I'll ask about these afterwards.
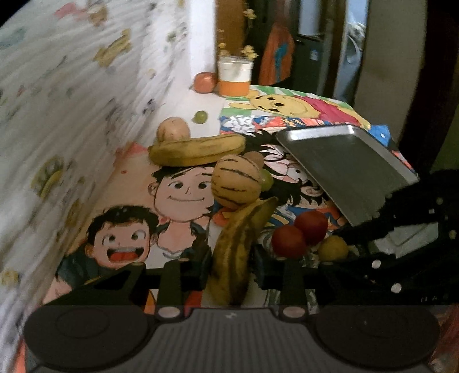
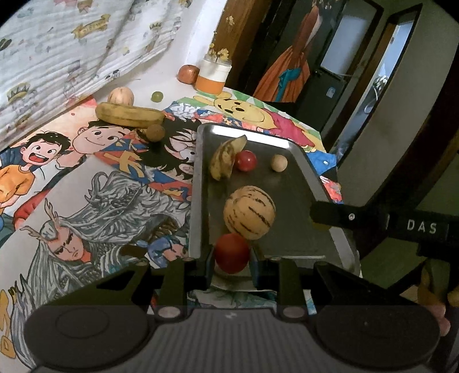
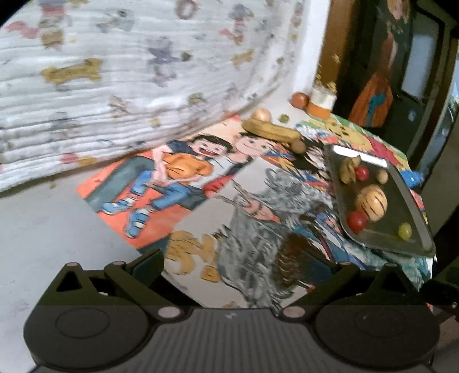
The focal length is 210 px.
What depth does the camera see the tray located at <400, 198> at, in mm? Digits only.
333
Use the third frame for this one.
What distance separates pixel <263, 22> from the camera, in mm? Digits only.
318
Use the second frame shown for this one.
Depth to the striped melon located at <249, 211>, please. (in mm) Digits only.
185
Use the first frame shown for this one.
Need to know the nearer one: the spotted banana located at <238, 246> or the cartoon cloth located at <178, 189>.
spotted banana
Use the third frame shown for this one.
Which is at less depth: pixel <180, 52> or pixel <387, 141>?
pixel <180, 52>
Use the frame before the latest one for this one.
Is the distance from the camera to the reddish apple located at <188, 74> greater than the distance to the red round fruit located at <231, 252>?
Yes
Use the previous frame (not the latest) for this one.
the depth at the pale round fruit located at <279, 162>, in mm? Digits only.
320
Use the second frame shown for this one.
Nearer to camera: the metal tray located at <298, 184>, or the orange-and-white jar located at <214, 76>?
metal tray
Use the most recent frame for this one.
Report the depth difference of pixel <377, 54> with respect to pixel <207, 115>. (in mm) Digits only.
317
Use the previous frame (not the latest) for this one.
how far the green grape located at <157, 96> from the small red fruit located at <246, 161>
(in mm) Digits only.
261
